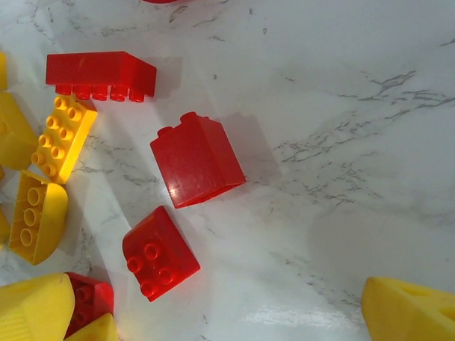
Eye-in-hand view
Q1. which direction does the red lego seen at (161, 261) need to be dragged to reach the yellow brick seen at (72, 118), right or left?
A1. left

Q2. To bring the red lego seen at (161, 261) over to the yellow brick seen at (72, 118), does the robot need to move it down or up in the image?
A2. up

